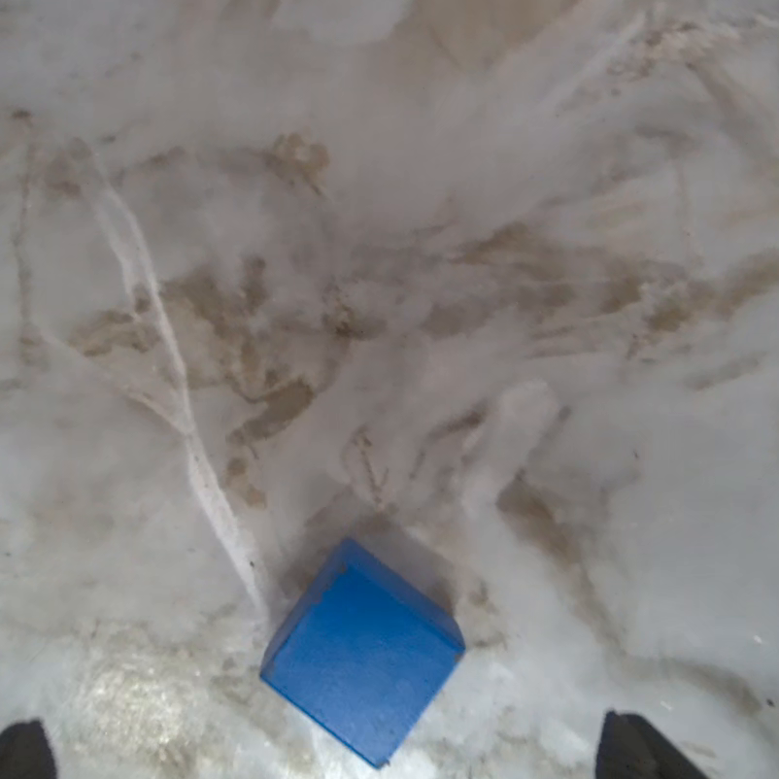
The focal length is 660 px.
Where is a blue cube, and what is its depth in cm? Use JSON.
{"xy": [362, 652], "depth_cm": 12.8}
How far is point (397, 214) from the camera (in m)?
0.139
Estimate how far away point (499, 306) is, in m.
0.139
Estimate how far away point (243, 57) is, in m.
0.139
